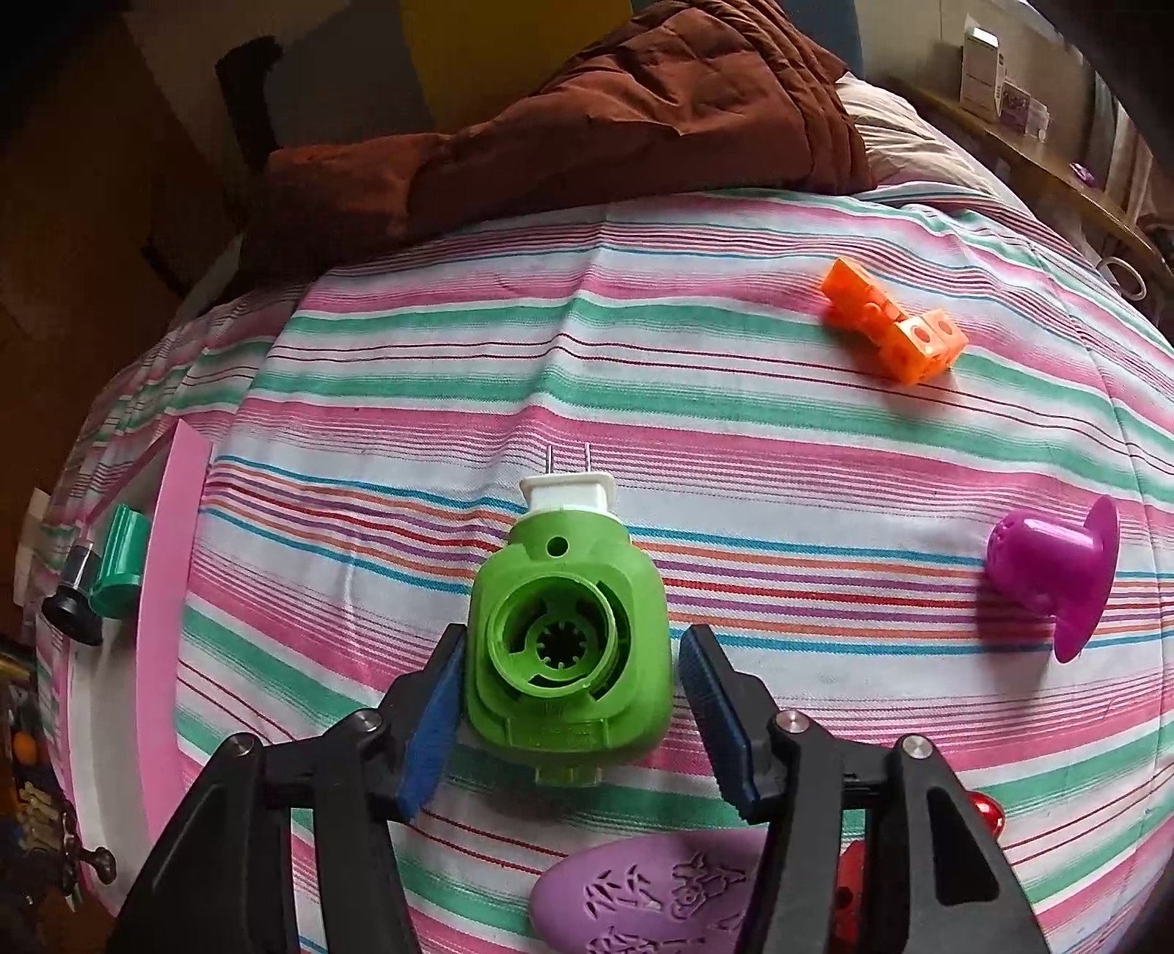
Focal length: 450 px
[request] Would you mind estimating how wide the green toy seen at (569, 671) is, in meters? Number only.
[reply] 0.046
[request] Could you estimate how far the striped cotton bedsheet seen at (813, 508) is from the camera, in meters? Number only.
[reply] 0.131
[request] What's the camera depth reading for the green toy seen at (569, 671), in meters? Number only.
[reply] 0.093
